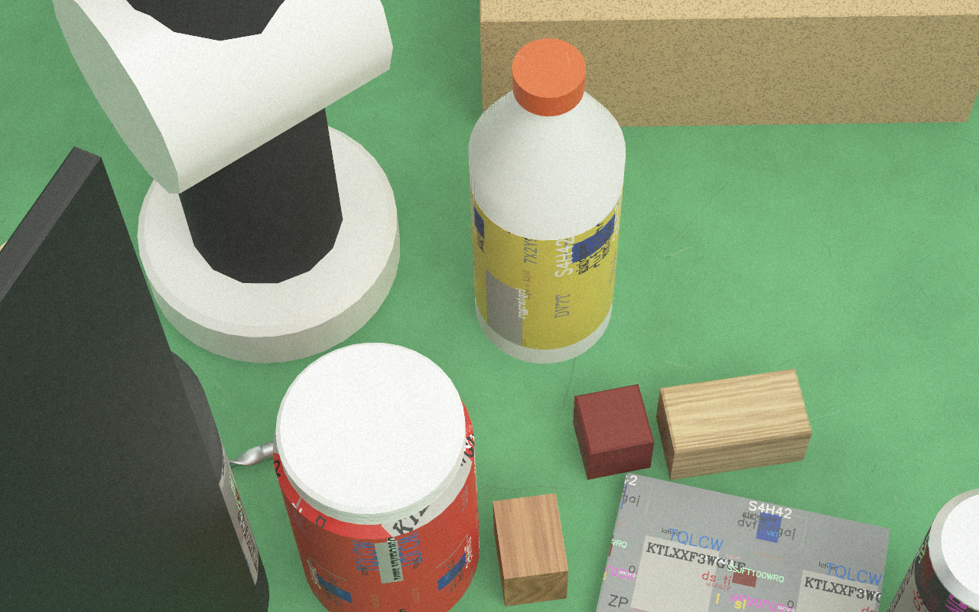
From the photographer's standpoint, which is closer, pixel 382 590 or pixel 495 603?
pixel 382 590

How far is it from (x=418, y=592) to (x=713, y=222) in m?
0.265

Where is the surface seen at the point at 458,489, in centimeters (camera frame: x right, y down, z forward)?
(-1.3, 7.4, 73.6)

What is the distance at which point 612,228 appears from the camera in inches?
32.23

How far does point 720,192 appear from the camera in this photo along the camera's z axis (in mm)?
945

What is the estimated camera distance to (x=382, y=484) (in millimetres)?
717

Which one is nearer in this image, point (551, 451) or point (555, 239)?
point (555, 239)

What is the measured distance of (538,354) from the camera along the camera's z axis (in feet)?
2.918

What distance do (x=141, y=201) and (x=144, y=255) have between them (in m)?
0.063

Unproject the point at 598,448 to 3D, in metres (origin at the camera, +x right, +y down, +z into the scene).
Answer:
(0.050, 0.066, 0.841)

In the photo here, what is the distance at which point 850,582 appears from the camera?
0.828 meters

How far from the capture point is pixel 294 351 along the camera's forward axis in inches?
34.99

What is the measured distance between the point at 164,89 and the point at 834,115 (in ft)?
1.285

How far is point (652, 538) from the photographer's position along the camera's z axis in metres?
0.840

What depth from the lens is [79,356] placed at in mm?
495

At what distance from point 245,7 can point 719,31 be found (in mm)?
277
